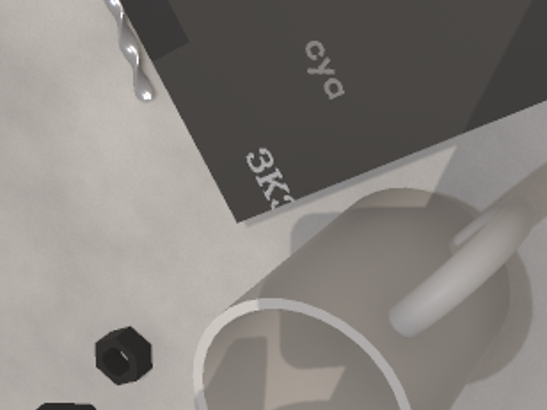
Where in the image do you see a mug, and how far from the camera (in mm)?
(322, 384), 310 mm

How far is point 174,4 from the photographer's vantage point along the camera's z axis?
30.3 centimetres

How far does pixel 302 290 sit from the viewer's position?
249mm

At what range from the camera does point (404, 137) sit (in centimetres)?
28.0

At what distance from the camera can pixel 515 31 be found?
0.252 metres

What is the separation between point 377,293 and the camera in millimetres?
252

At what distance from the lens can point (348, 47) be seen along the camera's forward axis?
27.9 cm

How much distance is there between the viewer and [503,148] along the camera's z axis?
0.288m
